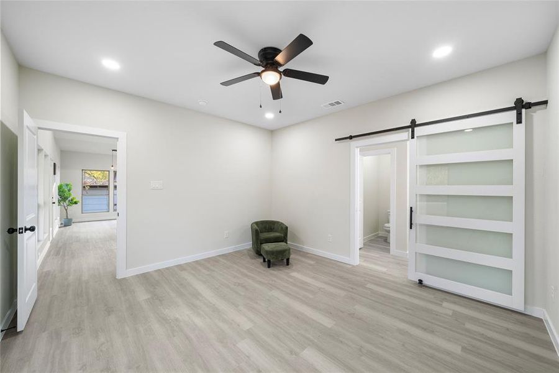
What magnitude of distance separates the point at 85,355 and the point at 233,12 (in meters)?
3.16

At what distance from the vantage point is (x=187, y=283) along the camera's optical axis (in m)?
3.16

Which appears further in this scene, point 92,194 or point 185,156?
point 92,194

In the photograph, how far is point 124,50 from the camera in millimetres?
2330

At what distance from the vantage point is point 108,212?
9.17 meters

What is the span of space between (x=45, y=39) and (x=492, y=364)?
5027mm

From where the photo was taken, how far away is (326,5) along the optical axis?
1766 mm

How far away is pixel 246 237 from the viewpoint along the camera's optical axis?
5.00 m

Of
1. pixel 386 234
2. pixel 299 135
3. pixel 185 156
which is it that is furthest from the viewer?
pixel 386 234

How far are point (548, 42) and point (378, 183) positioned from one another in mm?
4236

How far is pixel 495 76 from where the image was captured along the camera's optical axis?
8.55ft

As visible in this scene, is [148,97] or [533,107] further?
[148,97]

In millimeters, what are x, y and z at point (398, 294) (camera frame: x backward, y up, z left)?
(-2881, -1443, -1592)

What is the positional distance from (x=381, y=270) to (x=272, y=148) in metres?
3.60

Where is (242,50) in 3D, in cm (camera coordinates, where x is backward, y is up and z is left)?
(-239, 151, 41)

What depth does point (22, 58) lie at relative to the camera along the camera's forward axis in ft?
8.05

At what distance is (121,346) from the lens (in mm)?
1919

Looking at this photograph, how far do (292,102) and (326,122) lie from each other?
3.32 feet

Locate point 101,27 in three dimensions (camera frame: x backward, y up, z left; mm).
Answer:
(-1999, 1480, 1653)

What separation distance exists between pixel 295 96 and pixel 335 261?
3.08 metres

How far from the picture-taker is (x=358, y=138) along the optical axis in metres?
3.88

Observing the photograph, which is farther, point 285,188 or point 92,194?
point 92,194

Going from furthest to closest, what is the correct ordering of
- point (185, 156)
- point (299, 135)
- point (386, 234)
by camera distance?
1. point (386, 234)
2. point (299, 135)
3. point (185, 156)
